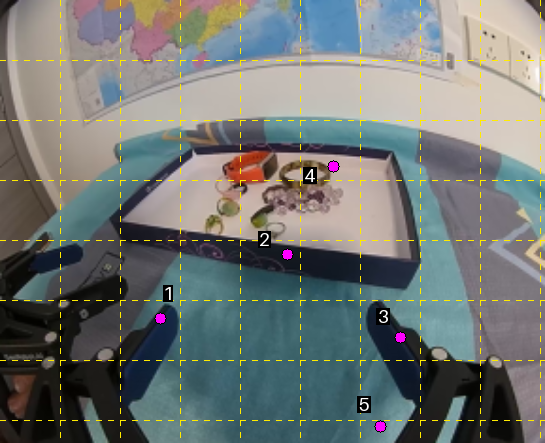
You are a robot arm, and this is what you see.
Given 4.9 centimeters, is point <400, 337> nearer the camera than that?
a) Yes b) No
b
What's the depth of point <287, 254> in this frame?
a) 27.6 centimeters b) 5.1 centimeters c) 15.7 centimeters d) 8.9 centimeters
c
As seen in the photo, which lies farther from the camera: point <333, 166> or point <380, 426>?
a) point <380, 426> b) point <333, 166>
b
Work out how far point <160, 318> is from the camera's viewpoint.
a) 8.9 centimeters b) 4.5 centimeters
a
